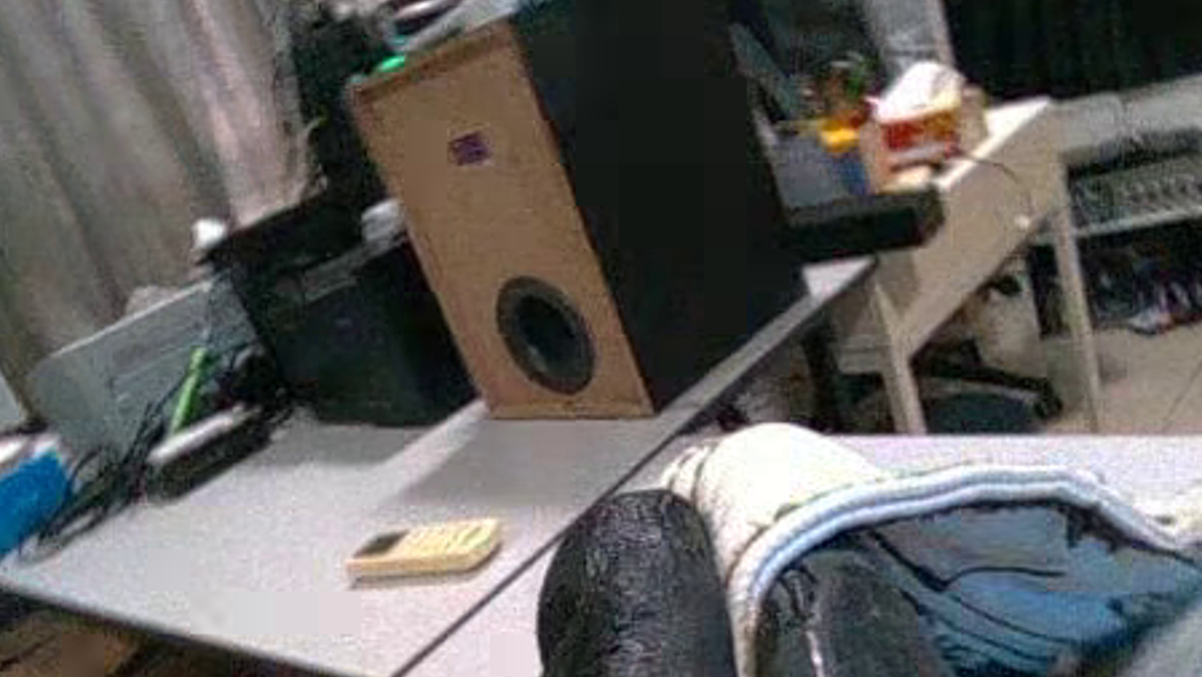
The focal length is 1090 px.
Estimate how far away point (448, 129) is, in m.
0.855
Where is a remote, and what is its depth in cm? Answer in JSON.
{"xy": [426, 547], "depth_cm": 78.3}
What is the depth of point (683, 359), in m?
0.904
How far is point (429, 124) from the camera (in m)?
0.863
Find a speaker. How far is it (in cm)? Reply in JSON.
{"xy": [568, 223], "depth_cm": 83.7}
